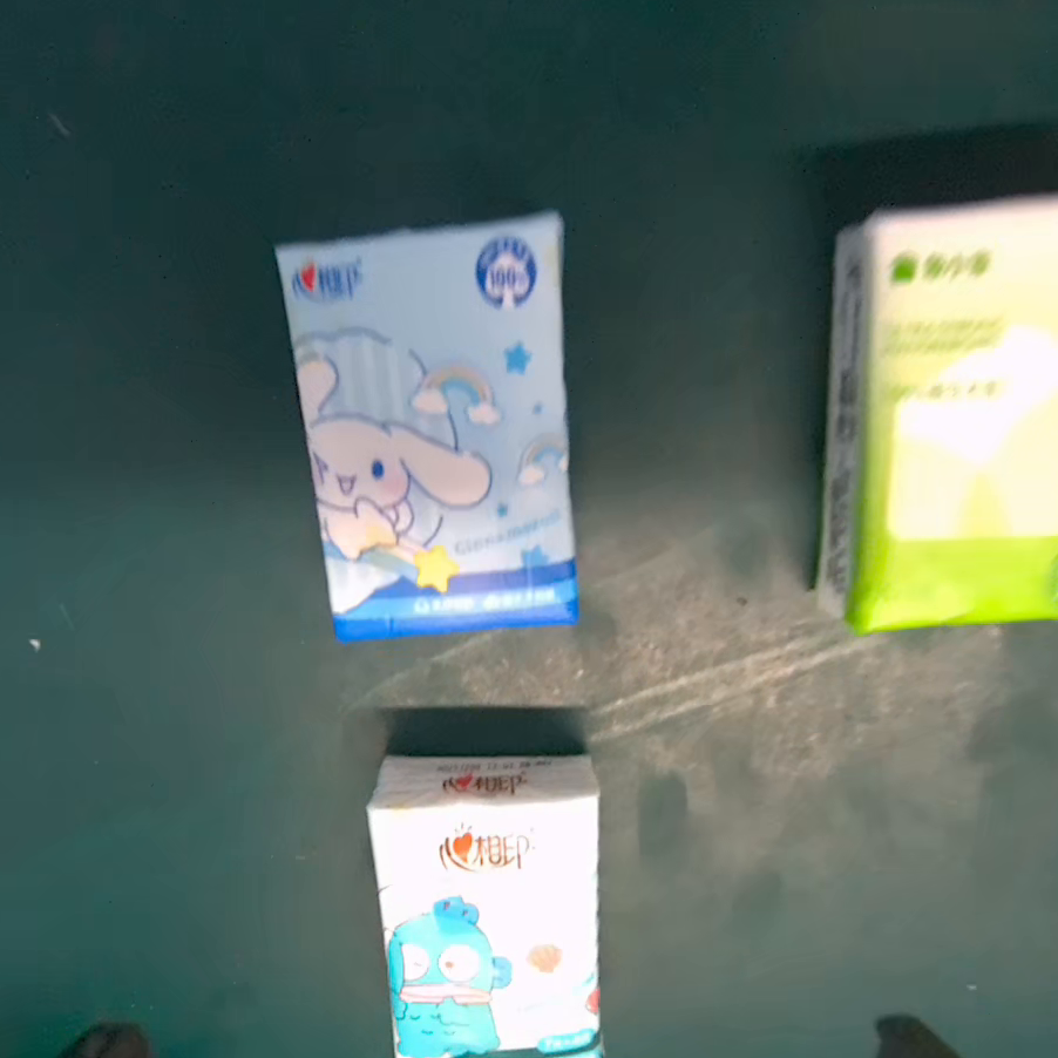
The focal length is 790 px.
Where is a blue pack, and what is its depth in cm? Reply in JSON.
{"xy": [427, 318], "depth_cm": 14.5}
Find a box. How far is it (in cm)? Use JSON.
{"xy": [998, 313], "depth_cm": 14.0}
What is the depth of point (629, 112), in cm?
15.6
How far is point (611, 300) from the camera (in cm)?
16.7
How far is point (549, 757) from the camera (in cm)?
19.4
